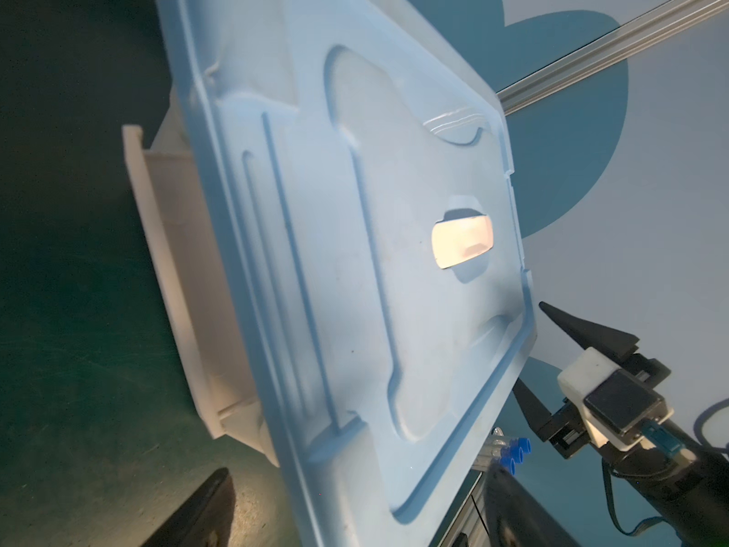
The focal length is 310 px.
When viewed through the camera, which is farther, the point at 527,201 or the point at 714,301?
the point at 527,201

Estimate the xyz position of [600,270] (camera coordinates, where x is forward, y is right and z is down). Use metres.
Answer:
(0.570, 0.430, -0.002)

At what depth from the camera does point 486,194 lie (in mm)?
251

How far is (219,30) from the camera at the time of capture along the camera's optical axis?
0.08 meters

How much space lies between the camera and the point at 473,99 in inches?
9.49

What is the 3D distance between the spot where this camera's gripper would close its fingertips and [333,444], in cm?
1.1

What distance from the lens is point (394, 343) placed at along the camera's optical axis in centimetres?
13.0

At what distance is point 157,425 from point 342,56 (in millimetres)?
233

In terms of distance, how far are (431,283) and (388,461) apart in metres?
0.08

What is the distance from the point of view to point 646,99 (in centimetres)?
53.7

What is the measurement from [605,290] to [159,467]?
2.266ft

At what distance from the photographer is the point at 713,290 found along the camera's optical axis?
1.571ft

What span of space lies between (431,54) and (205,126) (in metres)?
0.15

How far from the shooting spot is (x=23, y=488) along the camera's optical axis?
14.9 cm

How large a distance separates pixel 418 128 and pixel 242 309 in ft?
0.44

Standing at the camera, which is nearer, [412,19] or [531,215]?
[412,19]

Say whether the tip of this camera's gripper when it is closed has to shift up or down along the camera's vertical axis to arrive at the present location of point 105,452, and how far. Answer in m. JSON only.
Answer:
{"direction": "down", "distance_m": 0.044}

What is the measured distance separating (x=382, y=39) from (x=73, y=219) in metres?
0.20

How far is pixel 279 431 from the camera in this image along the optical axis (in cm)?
8.3

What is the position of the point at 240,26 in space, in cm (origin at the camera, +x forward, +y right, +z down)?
(8.6, -3.3, -6.1)

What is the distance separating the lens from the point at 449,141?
8.05 inches

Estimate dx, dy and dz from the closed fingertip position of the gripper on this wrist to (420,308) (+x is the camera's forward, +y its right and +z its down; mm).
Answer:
(61, 30, -41)

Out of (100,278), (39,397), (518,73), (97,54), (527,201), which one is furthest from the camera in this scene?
(527,201)

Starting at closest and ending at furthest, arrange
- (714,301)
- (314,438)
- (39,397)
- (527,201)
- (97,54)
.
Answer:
(314,438)
(39,397)
(97,54)
(714,301)
(527,201)

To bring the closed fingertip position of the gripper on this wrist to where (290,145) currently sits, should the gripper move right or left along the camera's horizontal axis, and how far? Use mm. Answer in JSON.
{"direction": "left", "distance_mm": 20}

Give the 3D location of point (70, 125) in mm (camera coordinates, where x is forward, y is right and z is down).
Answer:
(195, -183, -86)

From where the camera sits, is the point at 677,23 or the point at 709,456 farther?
the point at 677,23
